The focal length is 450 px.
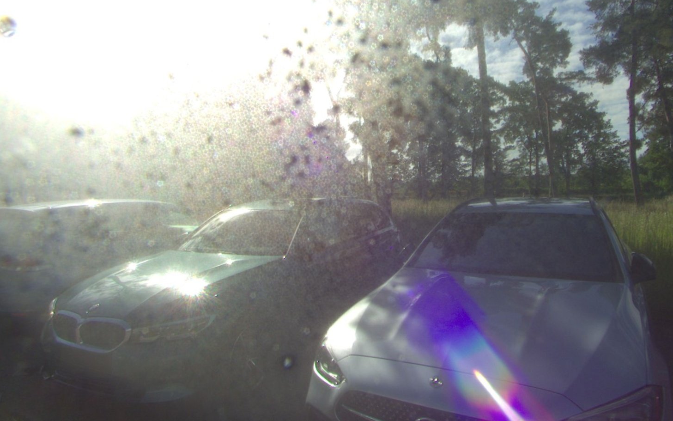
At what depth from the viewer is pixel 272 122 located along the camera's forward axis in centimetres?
2330

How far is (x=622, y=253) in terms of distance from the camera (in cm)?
298

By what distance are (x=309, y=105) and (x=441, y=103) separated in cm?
1277

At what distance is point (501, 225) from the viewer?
3.45m

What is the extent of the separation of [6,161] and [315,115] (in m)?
54.9

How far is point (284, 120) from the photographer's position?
22939mm

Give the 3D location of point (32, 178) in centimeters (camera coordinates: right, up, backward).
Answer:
(-3713, 383, -5699)

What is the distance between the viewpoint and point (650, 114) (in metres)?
44.9

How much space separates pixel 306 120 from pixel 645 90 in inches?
1606

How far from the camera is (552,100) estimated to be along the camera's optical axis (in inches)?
1979

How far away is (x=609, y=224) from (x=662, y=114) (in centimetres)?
5200

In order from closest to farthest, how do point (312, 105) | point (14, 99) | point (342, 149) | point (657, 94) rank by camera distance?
point (342, 149), point (14, 99), point (312, 105), point (657, 94)

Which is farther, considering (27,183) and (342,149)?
(27,183)

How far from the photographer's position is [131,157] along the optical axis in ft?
94.7

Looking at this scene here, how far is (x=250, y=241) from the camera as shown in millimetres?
5757

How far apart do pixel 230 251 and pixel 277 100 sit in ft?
16.3

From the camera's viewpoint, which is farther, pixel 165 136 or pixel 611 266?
pixel 165 136

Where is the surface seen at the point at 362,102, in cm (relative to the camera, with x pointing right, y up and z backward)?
(54, 219, -953)

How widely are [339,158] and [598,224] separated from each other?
22.3 feet

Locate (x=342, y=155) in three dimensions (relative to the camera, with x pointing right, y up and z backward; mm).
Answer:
(132, 1122, -9695)

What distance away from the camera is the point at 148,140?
3062 cm

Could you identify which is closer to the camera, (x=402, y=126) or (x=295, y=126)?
(x=402, y=126)

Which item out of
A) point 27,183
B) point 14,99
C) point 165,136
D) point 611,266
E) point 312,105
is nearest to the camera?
point 611,266
